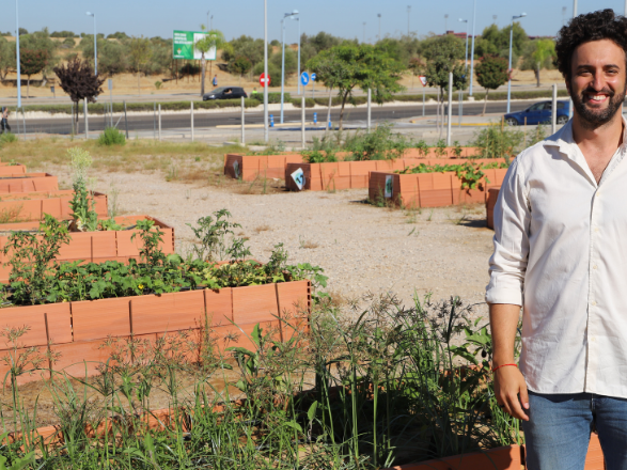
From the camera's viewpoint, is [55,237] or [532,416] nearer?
[532,416]

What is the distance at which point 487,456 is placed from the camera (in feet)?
8.80

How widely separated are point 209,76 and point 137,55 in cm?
938

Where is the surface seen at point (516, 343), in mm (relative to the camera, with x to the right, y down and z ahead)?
(975, 521, 3313)

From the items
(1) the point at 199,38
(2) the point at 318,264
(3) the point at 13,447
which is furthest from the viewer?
(1) the point at 199,38

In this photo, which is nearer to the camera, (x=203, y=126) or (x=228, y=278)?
(x=228, y=278)

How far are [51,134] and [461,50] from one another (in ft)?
64.4

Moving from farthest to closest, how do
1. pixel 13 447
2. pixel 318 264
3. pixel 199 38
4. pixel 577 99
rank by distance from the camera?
pixel 199 38
pixel 318 264
pixel 13 447
pixel 577 99

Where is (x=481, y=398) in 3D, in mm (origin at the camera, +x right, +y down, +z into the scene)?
(775, 758, 3193)

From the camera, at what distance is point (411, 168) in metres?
12.6

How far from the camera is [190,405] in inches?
126

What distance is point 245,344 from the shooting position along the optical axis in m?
4.68

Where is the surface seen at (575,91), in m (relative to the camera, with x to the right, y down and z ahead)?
(0.76, -0.42, 2.00)

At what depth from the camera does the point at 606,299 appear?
6.36 ft

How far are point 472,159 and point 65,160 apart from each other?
12571mm

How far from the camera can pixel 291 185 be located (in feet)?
47.1

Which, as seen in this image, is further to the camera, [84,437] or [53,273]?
[53,273]

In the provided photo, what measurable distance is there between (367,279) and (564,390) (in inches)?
196

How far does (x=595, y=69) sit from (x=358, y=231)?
25.0 ft

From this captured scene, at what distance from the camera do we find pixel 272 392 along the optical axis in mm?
3059

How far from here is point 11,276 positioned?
4566mm

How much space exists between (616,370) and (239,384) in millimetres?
1790

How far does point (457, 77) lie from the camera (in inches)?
1043
